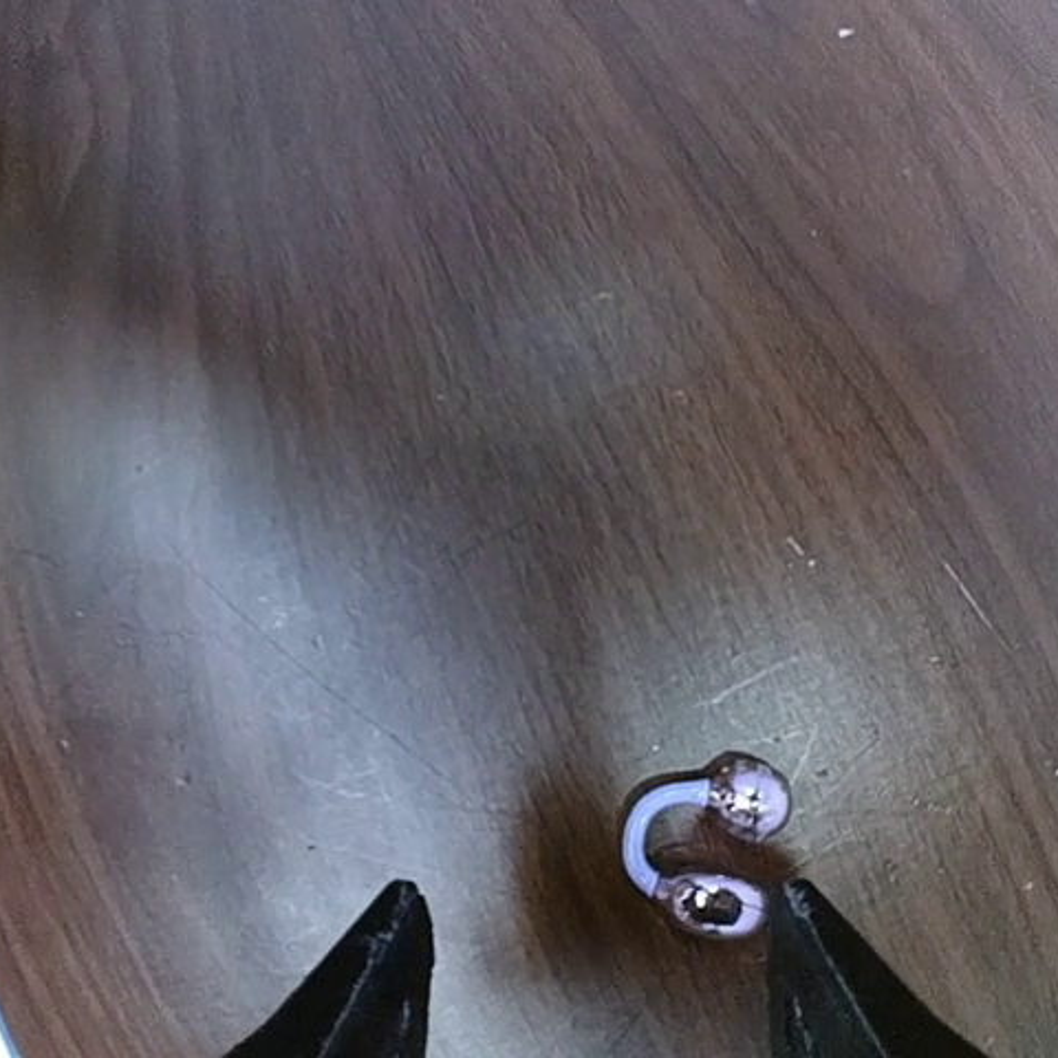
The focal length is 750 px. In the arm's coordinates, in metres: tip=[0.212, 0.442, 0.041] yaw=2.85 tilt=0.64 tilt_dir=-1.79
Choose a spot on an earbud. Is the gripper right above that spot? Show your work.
Earbud: at (739, 787)
Spot straight below the gripper: (607, 876)
Gap right in the image ≈ 0.023 m
Gap up in the image ≈ 0.015 m
Image right, in the arm's axes = (cos(yaw), sin(yaw)) = (cos(2.85), sin(2.85)) = (-0.958, 0.287)
Image up, in the arm's axes = (-sin(yaw), cos(yaw)) = (-0.287, -0.958)
Move = gap right · image right + gap up · image up = 0.023 · (-0.958, 0.287) + 0.015 · (-0.287, -0.958) = (-0.026, -0.008) m
Target = tip + move = (0.212, 0.442) + (-0.026, -0.008) = (0.186, 0.434) m
Length of the move = √((-0.026)² + (-0.008)²) = 0.027 m
Lined up (within 0.02 m)? 0.027 ≥ 0.02, so no
